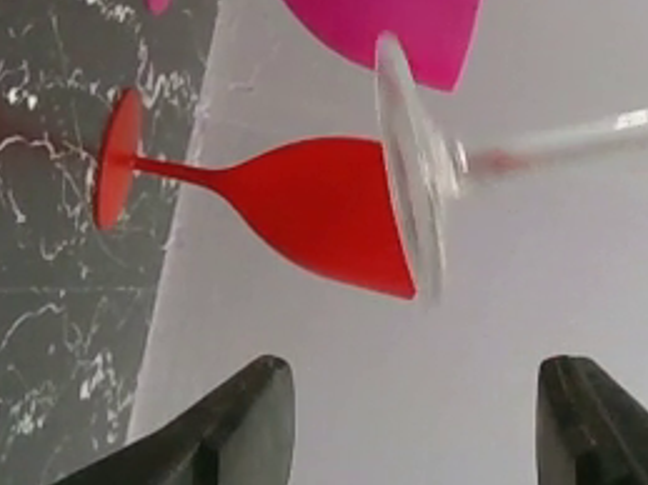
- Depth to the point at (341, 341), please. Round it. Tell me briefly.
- Relative to the camera, the point at (341, 341) sits at a depth of 0.79 m.
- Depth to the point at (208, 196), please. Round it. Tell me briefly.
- Relative to the camera, the point at (208, 196) sits at a depth of 0.79 m.
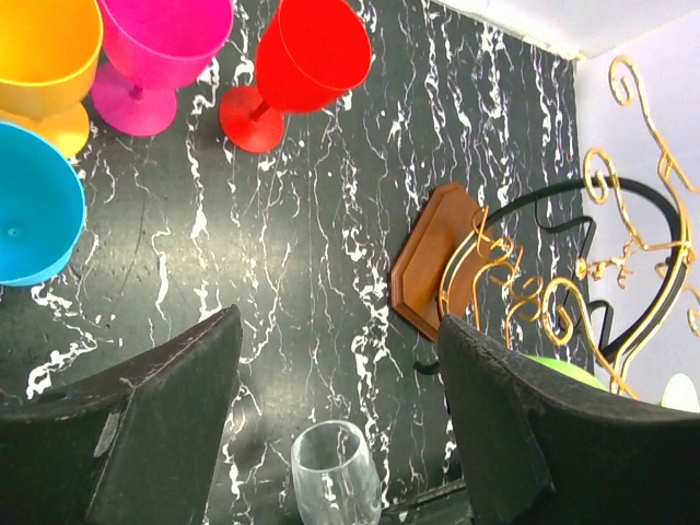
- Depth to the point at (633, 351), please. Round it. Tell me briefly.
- Relative to the camera, the point at (633, 351) sits at a depth of 0.35 m.
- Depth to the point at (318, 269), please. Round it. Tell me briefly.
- Relative to the camera, the point at (318, 269) sits at a depth of 0.50 m.
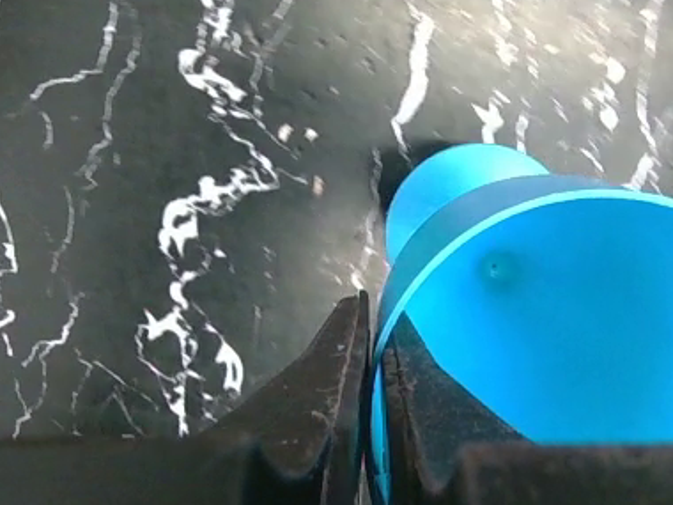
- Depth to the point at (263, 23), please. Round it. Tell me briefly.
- Relative to the camera, the point at (263, 23) sits at a depth of 0.30 m.
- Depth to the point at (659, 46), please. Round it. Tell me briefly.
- Relative to the camera, the point at (659, 46) sits at a depth of 0.31 m.
